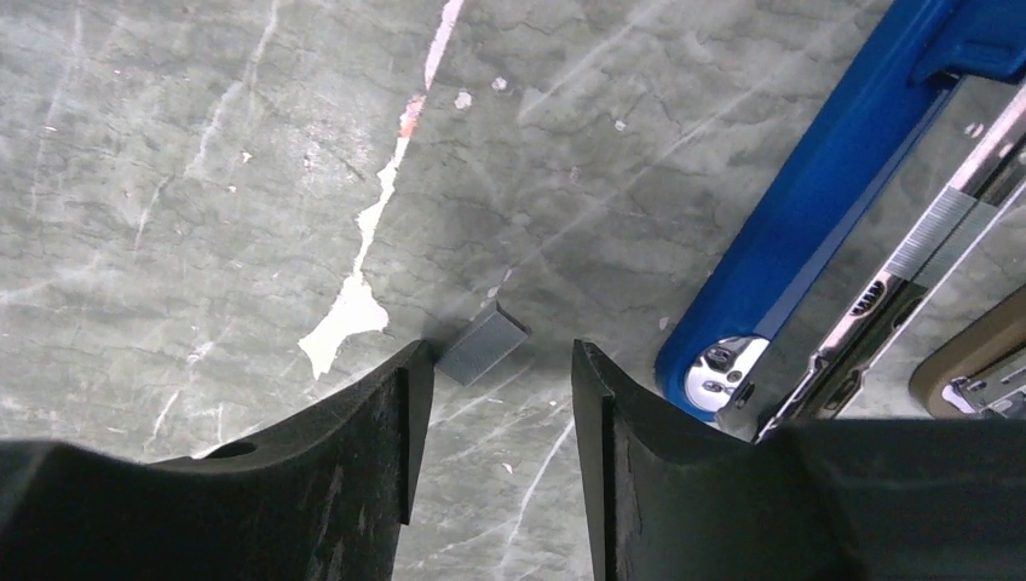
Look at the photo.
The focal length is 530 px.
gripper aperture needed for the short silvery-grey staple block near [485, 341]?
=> Roughly 1.4 centimeters
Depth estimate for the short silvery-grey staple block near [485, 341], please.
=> Roughly 15.0 centimeters
